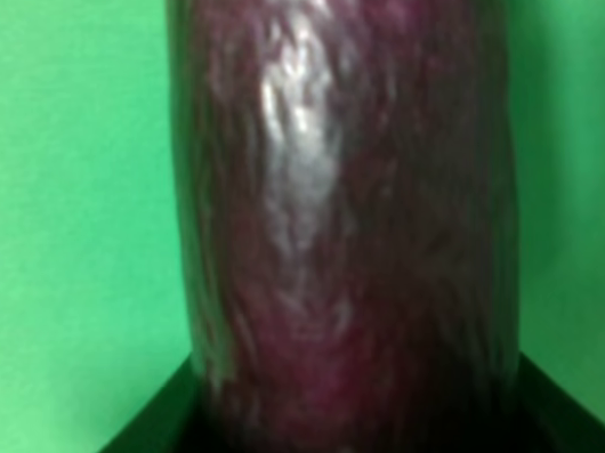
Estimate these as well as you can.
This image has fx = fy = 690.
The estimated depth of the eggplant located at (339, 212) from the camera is 3.0 inches.
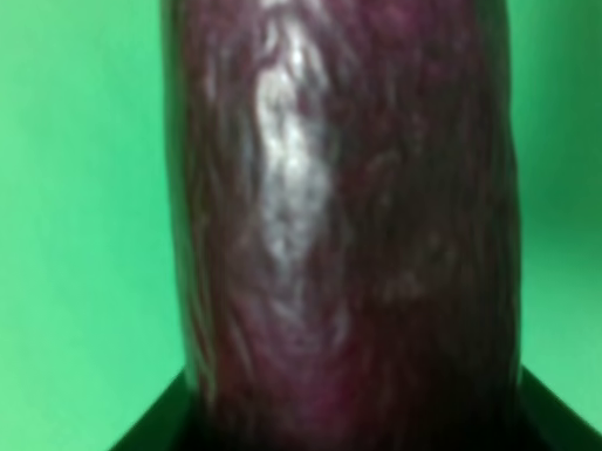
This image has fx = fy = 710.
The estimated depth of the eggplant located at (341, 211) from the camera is 2.9 inches.
